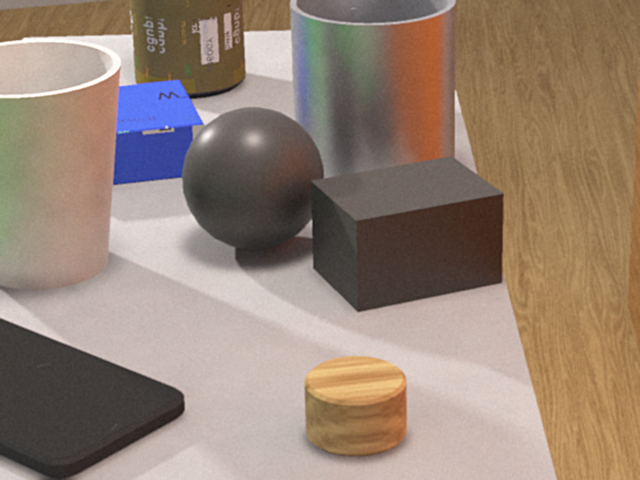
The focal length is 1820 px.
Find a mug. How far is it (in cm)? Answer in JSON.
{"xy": [374, 80], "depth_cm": 87.4}
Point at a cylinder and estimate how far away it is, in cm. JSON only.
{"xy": [355, 406], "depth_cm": 66.9}
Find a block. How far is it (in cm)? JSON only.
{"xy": [407, 232], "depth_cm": 78.8}
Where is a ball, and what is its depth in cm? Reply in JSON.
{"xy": [251, 177], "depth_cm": 81.8}
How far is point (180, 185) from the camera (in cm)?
93.6
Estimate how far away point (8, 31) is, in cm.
412.3
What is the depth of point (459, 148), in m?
0.98
